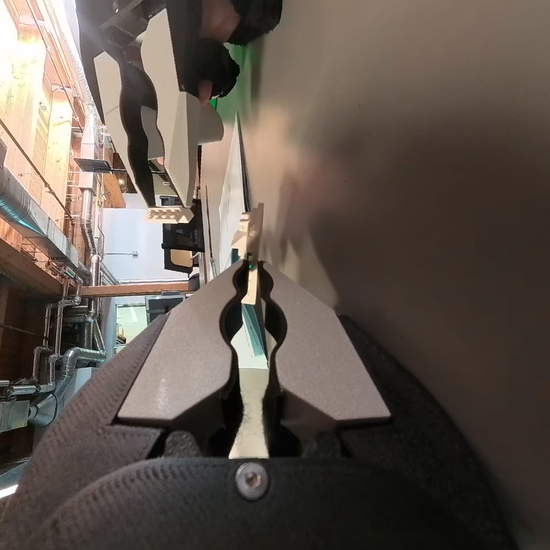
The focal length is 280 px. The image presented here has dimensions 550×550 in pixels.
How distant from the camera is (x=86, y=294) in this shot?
467.2 cm

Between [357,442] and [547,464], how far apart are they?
30 millimetres

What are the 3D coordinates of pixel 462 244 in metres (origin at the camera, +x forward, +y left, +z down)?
(0.062, -0.039, -0.006)

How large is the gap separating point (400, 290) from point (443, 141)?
36 millimetres

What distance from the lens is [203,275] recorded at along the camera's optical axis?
246.4 centimetres

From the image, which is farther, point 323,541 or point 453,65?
point 453,65

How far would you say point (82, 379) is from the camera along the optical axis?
4249mm

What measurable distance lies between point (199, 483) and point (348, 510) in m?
0.03

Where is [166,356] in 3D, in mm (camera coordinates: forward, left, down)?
(77, 31, 24)

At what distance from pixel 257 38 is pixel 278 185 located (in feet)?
0.38

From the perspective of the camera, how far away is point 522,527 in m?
0.05

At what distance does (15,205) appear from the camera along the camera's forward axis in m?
2.91

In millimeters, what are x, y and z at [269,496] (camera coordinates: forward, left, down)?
(47, 1, 40)

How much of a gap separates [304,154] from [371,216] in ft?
0.21

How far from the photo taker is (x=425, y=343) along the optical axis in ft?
0.23

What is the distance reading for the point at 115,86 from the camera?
186 mm

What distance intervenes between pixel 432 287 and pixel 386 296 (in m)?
0.02

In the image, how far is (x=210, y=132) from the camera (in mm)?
209

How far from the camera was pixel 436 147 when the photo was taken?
0.07 metres
